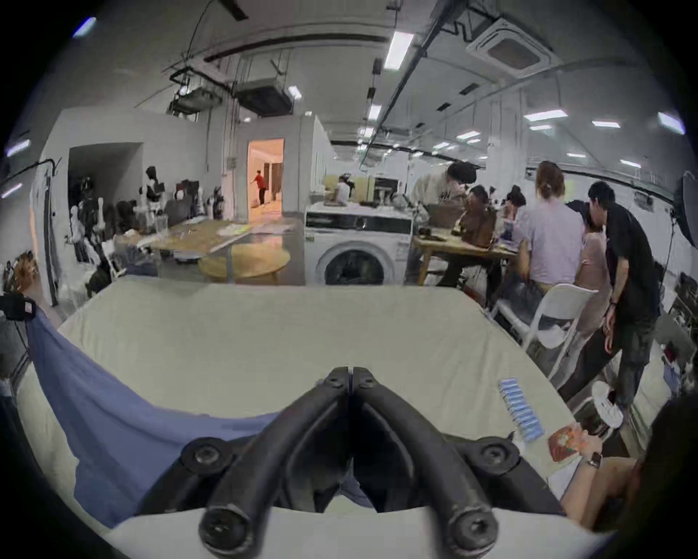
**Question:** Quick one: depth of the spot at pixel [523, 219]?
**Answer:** The depth is 0.77m.

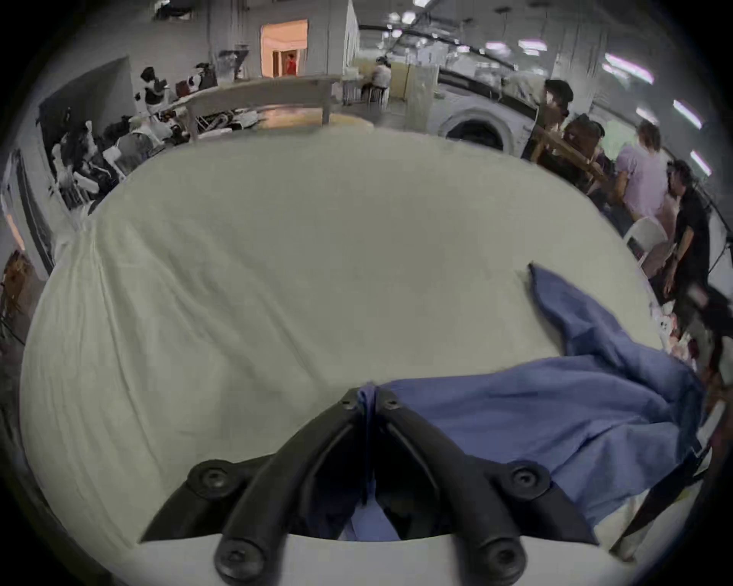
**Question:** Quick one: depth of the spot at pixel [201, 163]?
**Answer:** The depth is 0.34m.

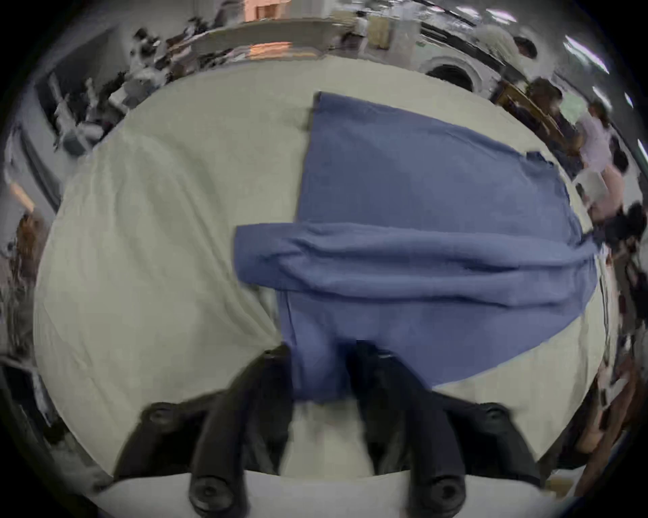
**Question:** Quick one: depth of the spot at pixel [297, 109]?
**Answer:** The depth is 0.20m.

